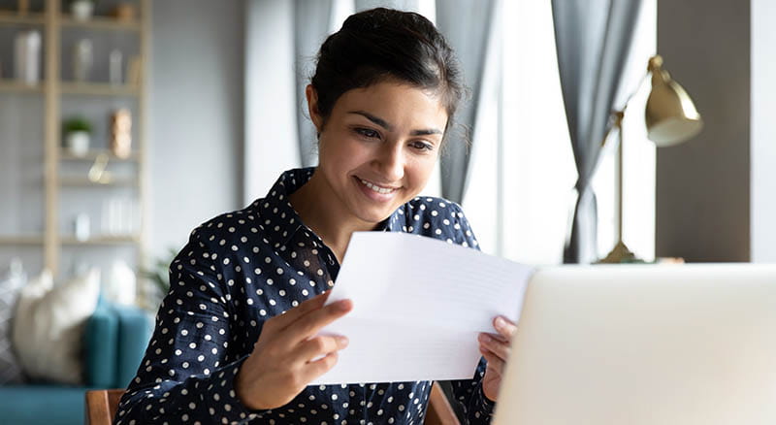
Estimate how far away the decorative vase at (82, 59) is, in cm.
568.0
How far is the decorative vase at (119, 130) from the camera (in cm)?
572.3
